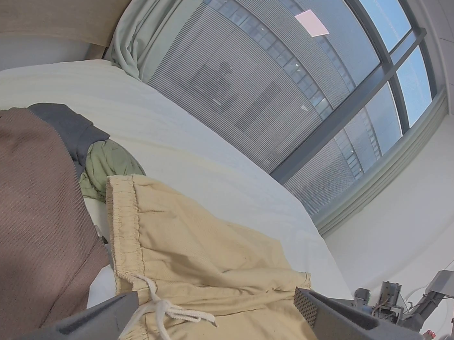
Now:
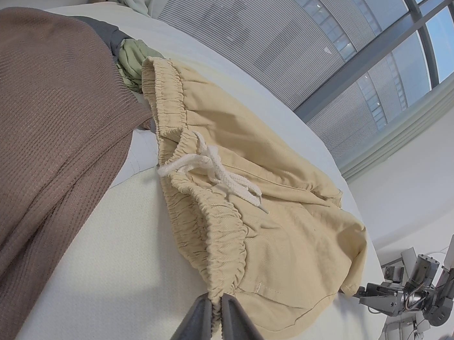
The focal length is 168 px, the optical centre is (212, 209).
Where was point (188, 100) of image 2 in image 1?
[143, 239]
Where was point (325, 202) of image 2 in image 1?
[289, 295]
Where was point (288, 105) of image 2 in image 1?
[265, 168]
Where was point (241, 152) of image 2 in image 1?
[196, 280]
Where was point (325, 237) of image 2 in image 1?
[285, 335]
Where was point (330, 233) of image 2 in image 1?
[293, 325]
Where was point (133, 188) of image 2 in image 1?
hidden
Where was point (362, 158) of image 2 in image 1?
[341, 208]
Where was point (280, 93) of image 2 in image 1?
[260, 154]
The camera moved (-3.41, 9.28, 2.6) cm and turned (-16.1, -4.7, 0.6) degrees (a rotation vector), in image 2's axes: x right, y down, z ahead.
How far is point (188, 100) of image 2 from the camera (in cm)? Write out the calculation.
In image 1: (143, 239)
Lens distortion: too large to triangulate
Depth by eye ≈ 15.0 cm
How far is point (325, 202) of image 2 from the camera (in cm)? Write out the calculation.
In image 1: (289, 295)
Lens distortion: too large to triangulate
Depth by eye ≈ 27.8 cm
